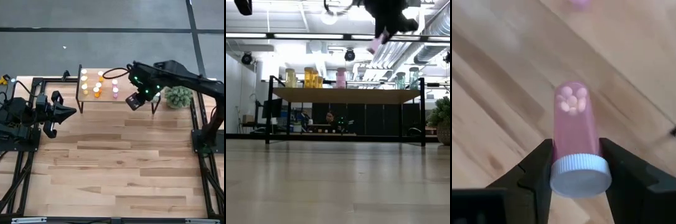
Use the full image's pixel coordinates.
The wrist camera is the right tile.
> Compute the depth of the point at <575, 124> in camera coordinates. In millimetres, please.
around 94 millimetres
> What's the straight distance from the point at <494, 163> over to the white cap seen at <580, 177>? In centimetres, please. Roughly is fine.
around 36 centimetres
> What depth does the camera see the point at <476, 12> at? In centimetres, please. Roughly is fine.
around 38 centimetres
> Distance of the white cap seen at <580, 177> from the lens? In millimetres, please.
around 79 millimetres
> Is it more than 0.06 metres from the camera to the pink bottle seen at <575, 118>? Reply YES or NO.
YES
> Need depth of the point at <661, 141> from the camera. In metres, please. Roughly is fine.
around 0.34 metres
